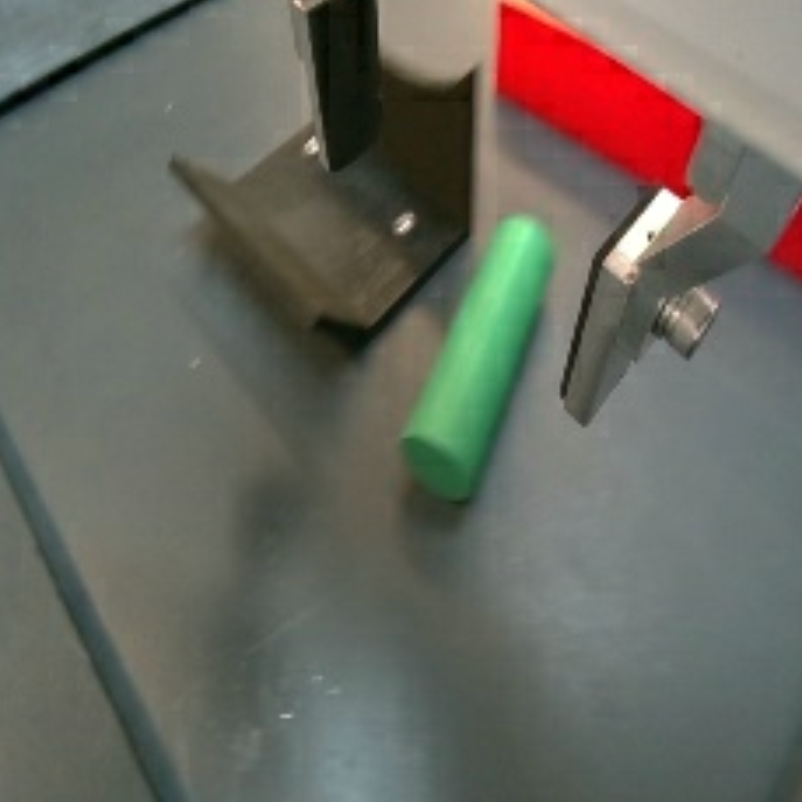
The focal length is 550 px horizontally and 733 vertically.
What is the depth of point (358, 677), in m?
0.198
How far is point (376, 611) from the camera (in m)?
0.208
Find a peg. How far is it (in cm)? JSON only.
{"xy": [481, 355], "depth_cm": 22.4}
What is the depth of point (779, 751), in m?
0.182
